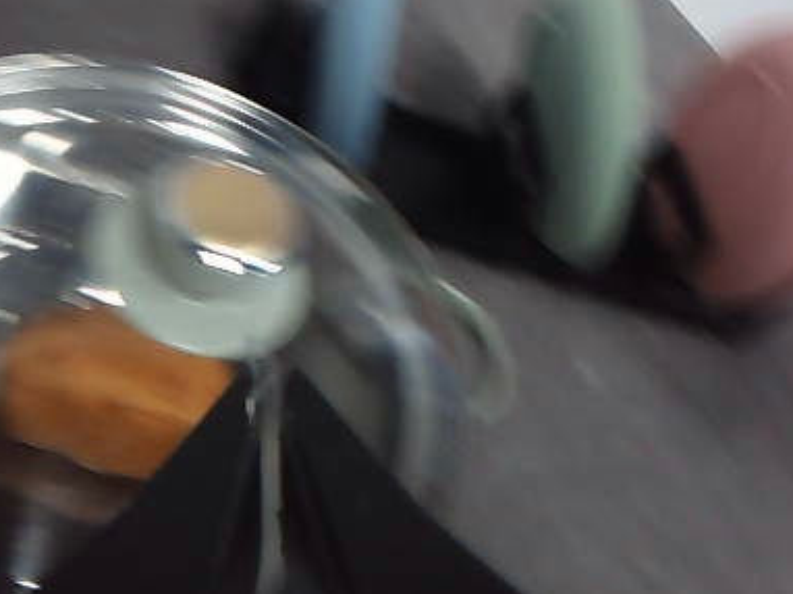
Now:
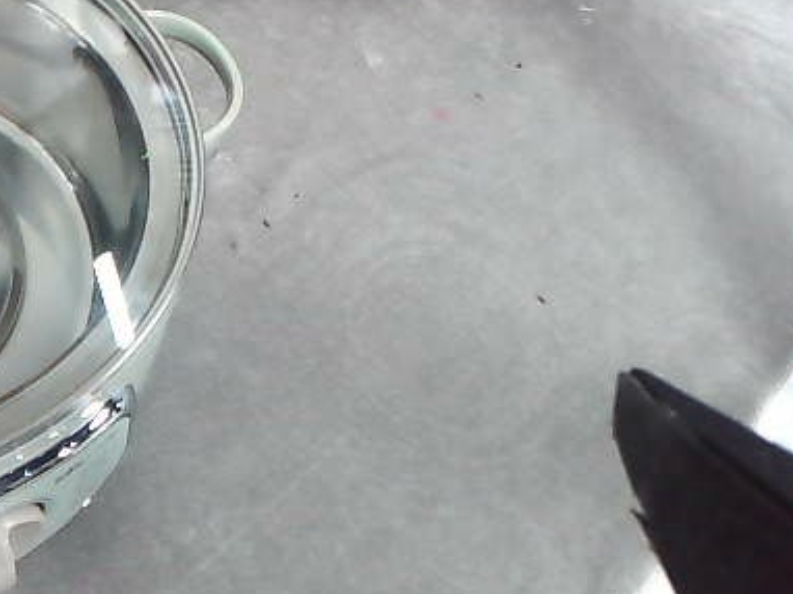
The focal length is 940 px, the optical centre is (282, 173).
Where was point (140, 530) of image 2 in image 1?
out of view
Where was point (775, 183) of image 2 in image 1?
out of view
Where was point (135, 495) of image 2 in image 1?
out of view
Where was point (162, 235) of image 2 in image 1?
hidden
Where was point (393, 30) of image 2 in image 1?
[609, 348]
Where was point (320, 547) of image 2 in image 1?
out of view
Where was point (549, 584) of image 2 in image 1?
out of view
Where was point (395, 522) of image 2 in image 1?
out of view
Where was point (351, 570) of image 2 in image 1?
out of view
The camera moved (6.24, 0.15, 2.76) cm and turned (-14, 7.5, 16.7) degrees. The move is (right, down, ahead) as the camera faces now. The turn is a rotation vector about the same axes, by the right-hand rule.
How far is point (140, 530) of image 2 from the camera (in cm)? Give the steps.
Same point in image 1: out of view, so can't triangulate
Depth ≈ 39.4 cm
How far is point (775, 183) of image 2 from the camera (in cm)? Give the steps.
Same point in image 1: out of view, so can't triangulate
Depth ≈ 66.8 cm
